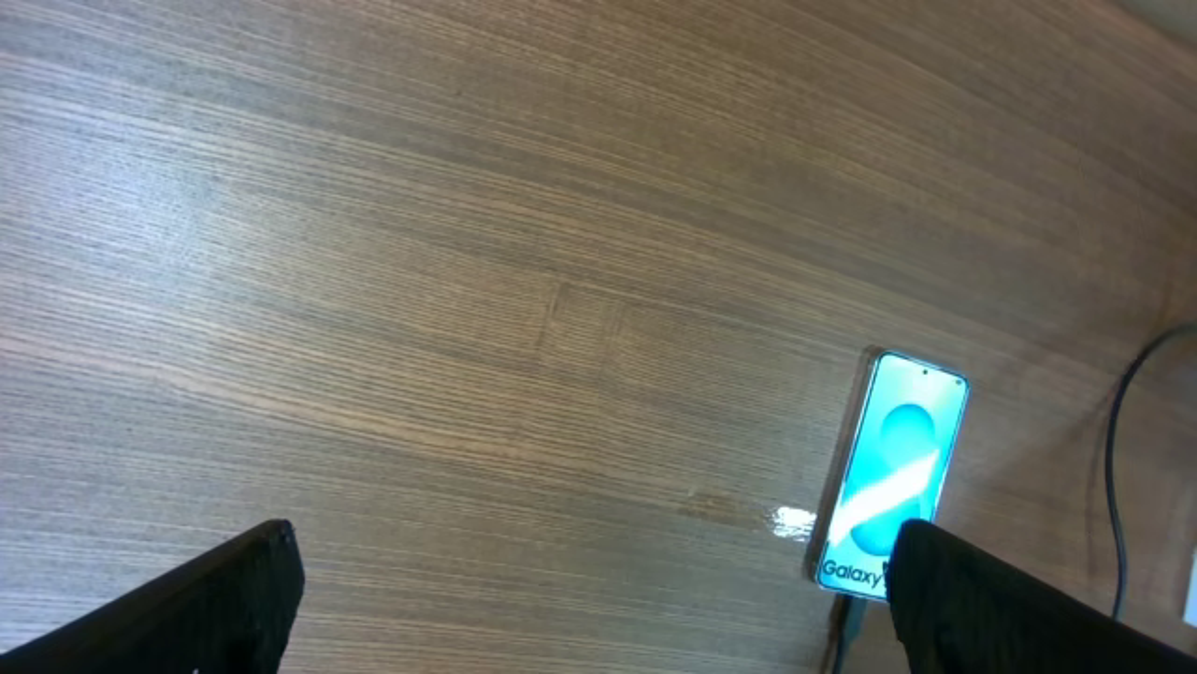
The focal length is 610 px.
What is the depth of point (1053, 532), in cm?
40.8
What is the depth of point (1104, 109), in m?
0.406
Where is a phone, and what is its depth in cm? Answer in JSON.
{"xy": [917, 394], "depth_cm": 36.7}
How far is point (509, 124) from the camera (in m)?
0.306
